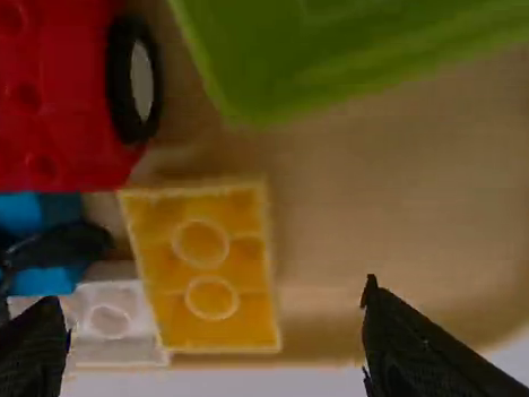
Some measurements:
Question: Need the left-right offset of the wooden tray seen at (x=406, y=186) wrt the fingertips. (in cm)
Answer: Around 4.9 cm to the right.

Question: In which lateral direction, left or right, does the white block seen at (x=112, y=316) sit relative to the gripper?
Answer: Confirmed: left.

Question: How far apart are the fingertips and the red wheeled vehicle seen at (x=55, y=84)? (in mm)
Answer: The gap is 58 mm.

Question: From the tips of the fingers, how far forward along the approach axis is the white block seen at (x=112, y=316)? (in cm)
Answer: I'd say 2.6 cm.

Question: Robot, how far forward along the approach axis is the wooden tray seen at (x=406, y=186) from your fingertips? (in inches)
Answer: 1.1 in in the pointing direction.

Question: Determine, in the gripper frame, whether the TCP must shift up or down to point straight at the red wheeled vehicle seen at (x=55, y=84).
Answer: Go up.

